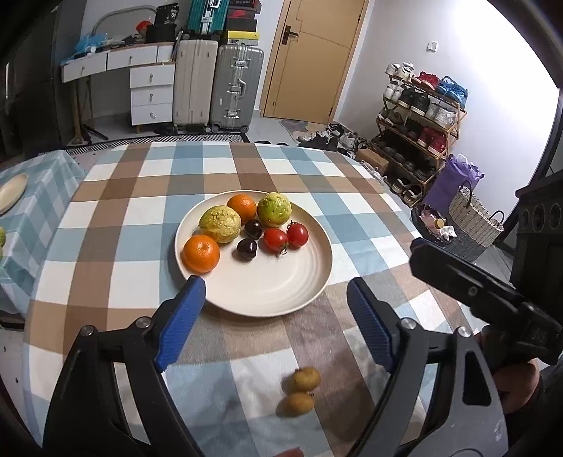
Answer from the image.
Prompt: Which of the checked tabletop at pixel (105, 246) or pixel (243, 111) is the shorter distance from the camera? Use a full sentence.
Response: Checking the checked tabletop at pixel (105, 246) against pixel (243, 111), the one with less depth is the checked tabletop at pixel (105, 246).

Prompt: which is deeper pixel (423, 202) or the cream round plate at pixel (282, 288)
Use a full sentence.
Response: Between pixel (423, 202) and the cream round plate at pixel (282, 288), the object deeper in the scene is pixel (423, 202).

Prompt: i need the depth for pixel (305, 108)
Use a full sentence.
Response: From the viewpoint of this photo, pixel (305, 108) is 229 cm away.

Prompt: Which is the far one, pixel (238, 397) or pixel (332, 138)? Use a full sentence.
Response: As for pixel (238, 397) and pixel (332, 138), the farther away is pixel (332, 138).

Prompt: Depth estimate for pixel (391, 85), please. Use a full sentence.
Response: The range from the camera to pixel (391, 85) is 132 cm.

Prompt: How far is pixel (111, 109) from where the picture was taken? Use a full sentence.
Response: In camera coordinates, pixel (111, 109) has a depth of 142 cm.

